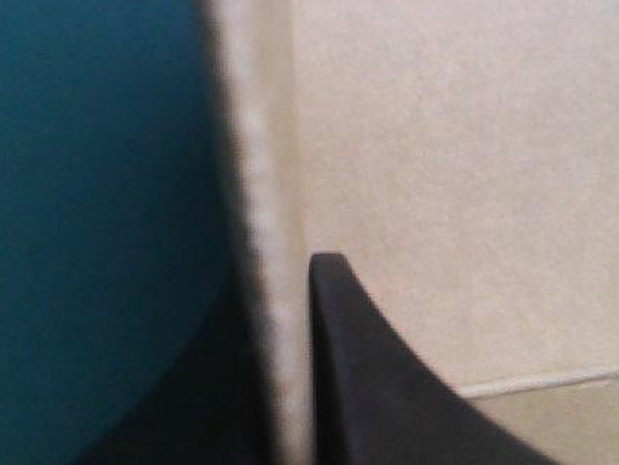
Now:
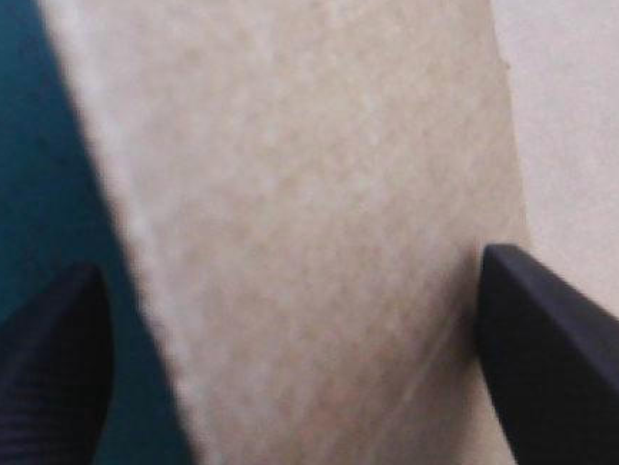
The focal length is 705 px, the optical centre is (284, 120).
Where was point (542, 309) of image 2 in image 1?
on the gripper
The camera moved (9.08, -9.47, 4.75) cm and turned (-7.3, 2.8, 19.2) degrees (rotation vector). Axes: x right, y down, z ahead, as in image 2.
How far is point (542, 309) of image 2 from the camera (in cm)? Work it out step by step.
Match in image 1: it moves with the camera, so can't triangulate
Estimated depth ≈ 9.3 cm
